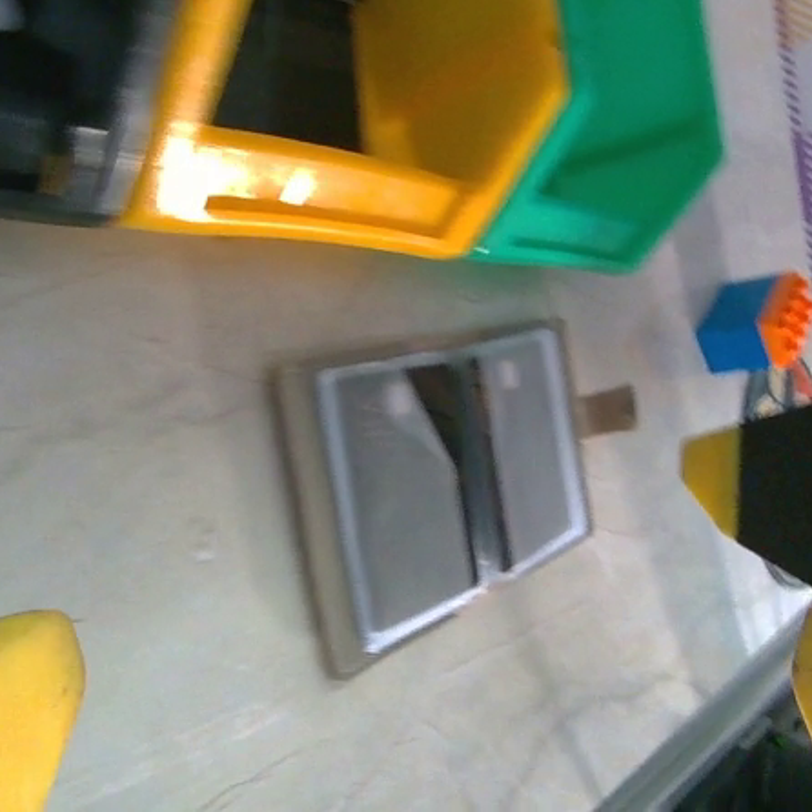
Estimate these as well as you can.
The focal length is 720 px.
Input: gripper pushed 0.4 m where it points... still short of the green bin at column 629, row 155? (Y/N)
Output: N
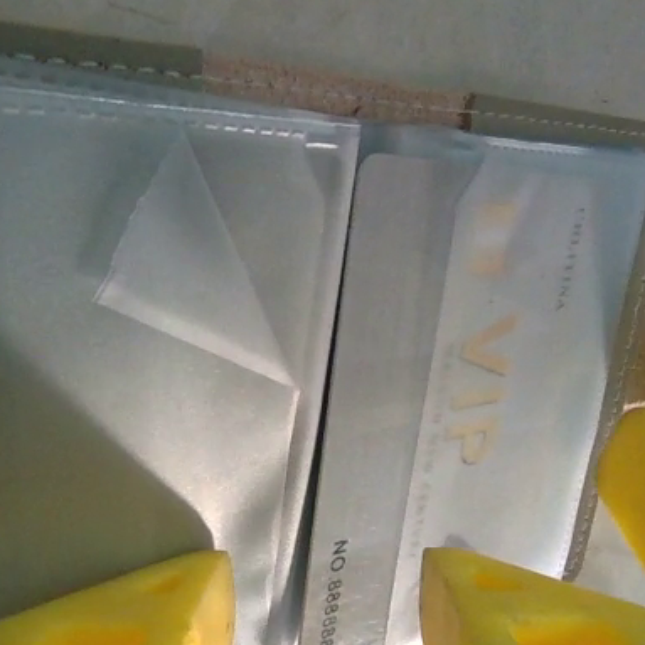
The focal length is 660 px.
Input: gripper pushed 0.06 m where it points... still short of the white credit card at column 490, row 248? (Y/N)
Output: N
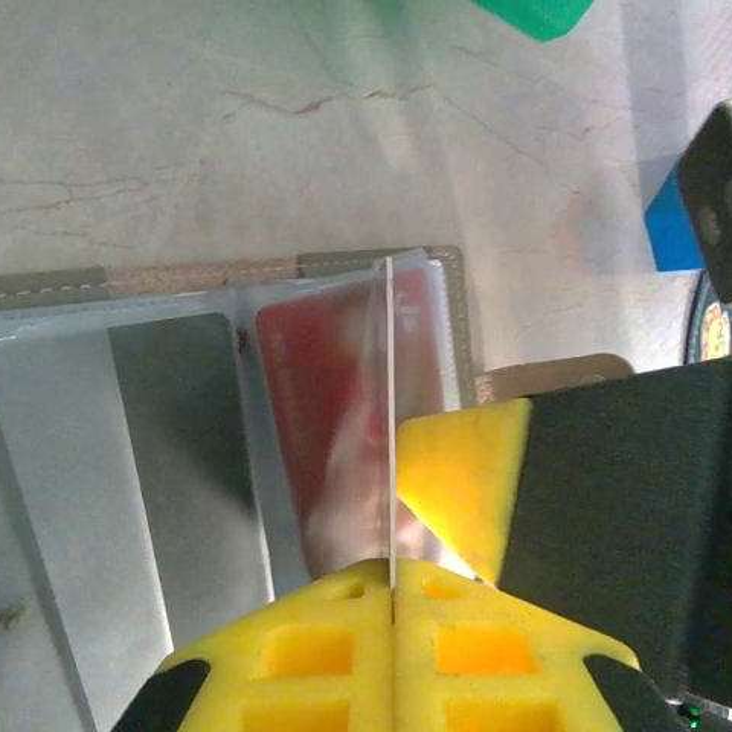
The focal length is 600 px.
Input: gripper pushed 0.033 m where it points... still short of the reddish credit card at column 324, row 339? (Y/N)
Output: Y
